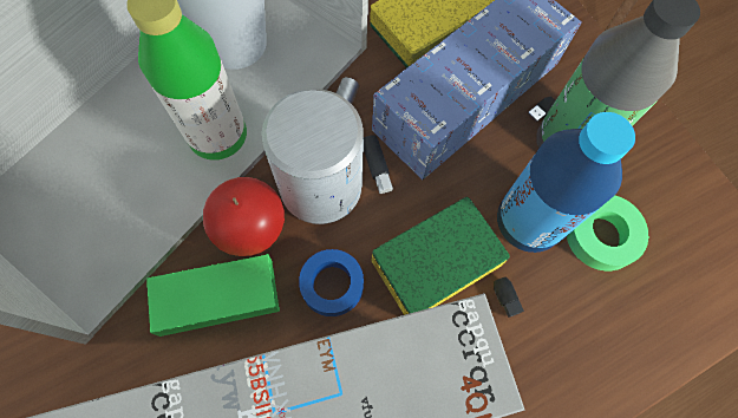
**Compute the norm of the vector from the spot at <712, 0> to the bottle at <187, 73>. Answer in millimeters. Roughly is fine.**
1822

**Compute the norm of the vector from the can at <315, 154> to the spot at <53, 203>. Answer in millimeters. Roughly is fine.**
255

**Compute the norm of the vector from the spot at <164, 332> to the sponge at <428, 11>. Answer in millimeters. Roughly is fine.**
377

**Compute the norm of the vector from the spot at <37, 70> to the spot at <393, 404>. Answer in millimeters. Roughly is fine.**
403

**Compute the norm of the vector from the spot at <441, 196> to the spot at <15, 234>. Answer in millimeters. Roughly is fine.**
368

**I need to know if the bottle at <187, 73> is closer than 200 mm to the camera.**
No.

**Order the sponge at <428, 11> and the spot at <164, 332> by distance to the camera: which is closest?**
spot at <164, 332>

